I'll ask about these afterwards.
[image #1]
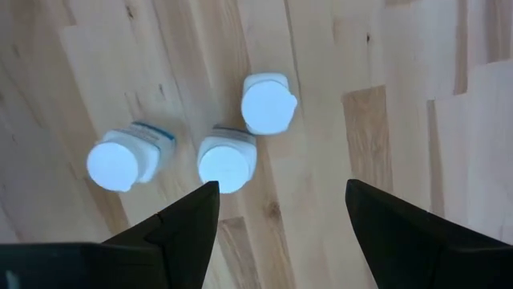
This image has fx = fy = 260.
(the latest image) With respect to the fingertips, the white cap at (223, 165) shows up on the left side of the frame.
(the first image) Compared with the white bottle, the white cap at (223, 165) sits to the right in the photo.
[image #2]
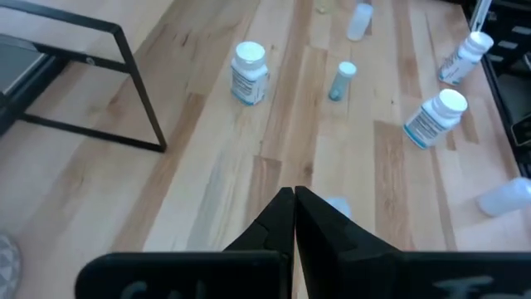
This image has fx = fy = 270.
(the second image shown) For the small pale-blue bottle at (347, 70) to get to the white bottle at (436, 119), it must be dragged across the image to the right.
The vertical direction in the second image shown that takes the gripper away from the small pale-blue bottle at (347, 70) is down.
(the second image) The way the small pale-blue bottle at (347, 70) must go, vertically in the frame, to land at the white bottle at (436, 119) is down.
